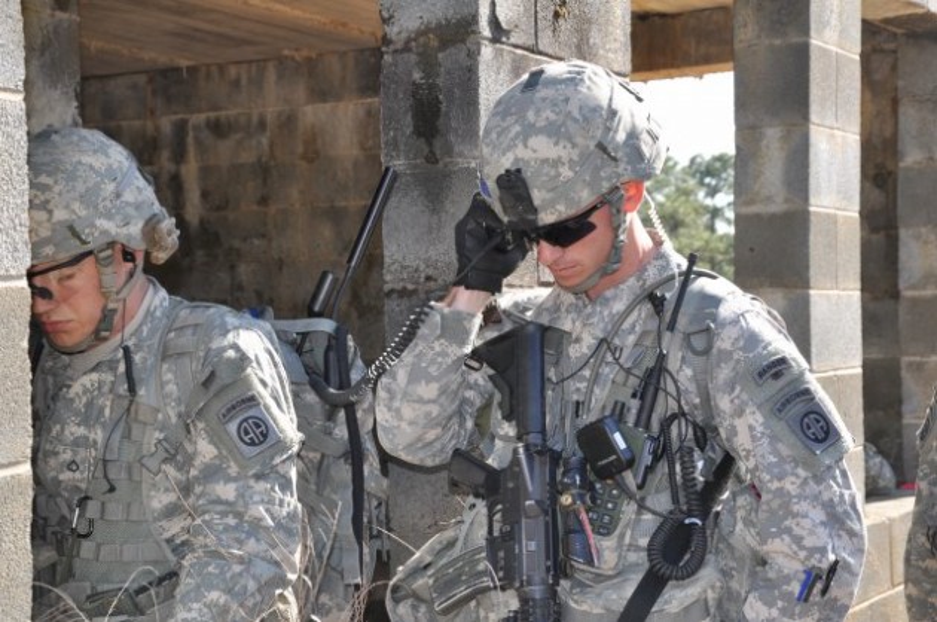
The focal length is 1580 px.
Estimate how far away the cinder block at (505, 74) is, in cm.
418.0
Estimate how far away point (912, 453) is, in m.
7.785
